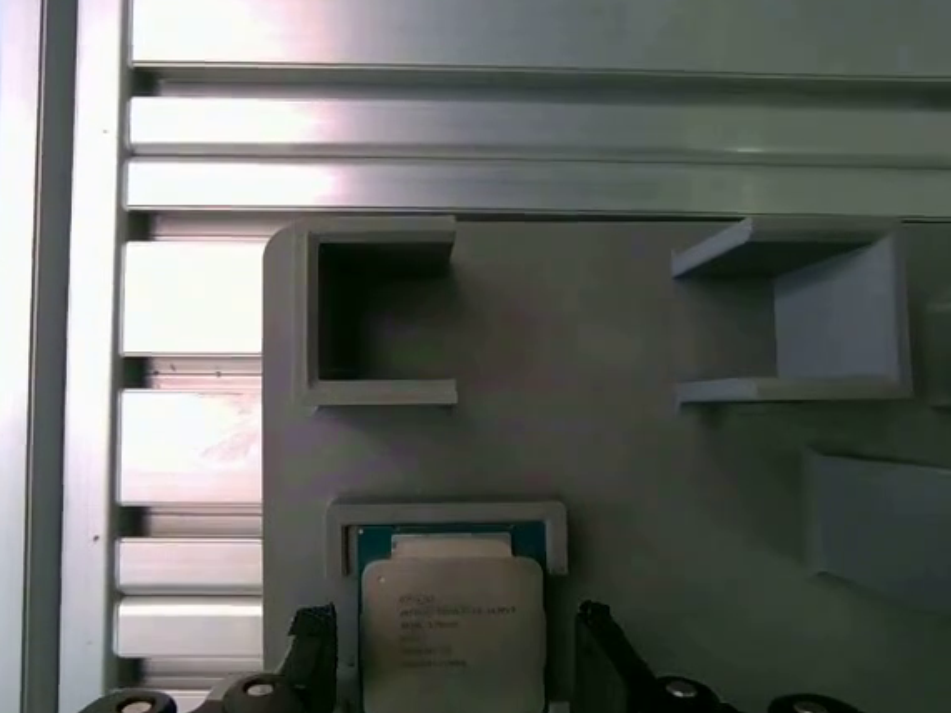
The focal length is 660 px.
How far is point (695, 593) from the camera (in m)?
0.170
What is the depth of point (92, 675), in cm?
17.4
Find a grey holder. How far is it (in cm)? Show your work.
Pixel: (841, 340)
Endpoints: (789, 219), (793, 401)
Apparent span = sqrt((793 - 789)^2 + (401 - 219)^2) = 182 px
Physical span ≈ 3.8 cm
Depth = focal length * physical span / apparent span = 660 * 3.8 / 182 = 13.8 cm
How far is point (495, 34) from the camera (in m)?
0.182
